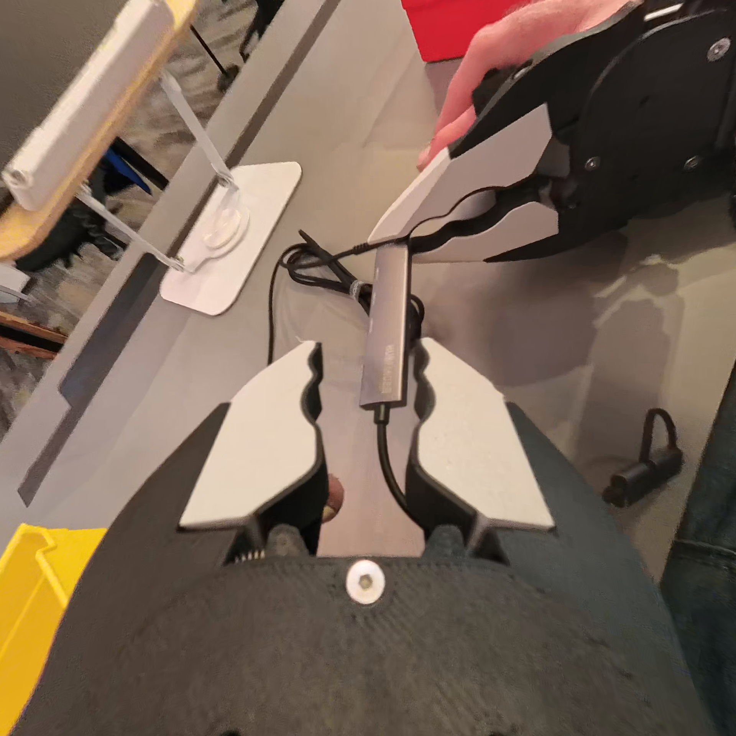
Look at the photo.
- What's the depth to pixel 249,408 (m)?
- 0.089 meters.
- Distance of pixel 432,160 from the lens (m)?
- 0.158 meters.
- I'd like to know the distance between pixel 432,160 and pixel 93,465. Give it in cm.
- 48.2 centimeters.
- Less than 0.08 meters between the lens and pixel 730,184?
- Nope.
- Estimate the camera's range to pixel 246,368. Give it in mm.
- 319 millimeters.
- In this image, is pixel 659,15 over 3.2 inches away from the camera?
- Yep.
